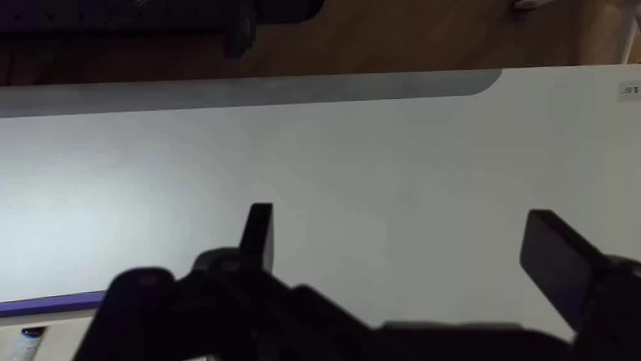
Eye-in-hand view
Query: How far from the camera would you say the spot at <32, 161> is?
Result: 54.2 centimetres.
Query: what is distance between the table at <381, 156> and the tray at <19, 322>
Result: 50.3 centimetres.
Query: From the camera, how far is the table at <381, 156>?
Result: 64.9 centimetres.
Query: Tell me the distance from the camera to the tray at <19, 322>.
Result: 56.4 centimetres.
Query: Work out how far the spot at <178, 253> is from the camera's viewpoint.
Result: 61.0 centimetres.
